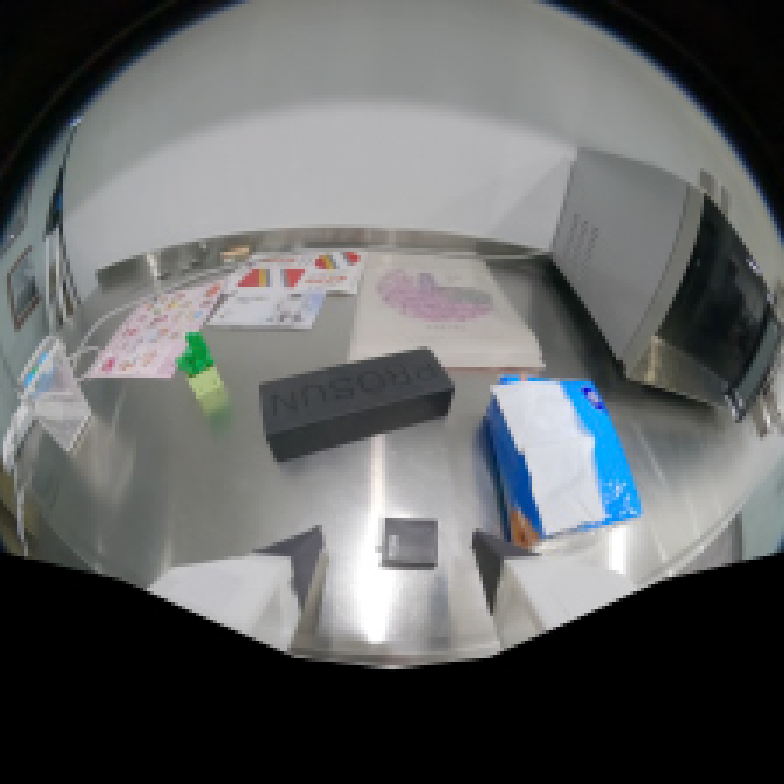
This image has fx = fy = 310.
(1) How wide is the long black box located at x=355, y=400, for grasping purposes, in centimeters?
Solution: 6.1 centimeters
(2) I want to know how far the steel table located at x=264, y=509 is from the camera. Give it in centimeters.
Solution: 20.3 centimeters
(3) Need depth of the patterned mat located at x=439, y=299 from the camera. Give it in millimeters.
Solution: 397 millimeters
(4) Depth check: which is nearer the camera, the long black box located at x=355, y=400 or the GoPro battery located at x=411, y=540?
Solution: the GoPro battery
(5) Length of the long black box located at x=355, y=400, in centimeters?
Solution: 15.4 centimeters
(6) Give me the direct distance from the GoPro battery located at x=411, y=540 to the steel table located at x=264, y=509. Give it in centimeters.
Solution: 11.0 centimeters
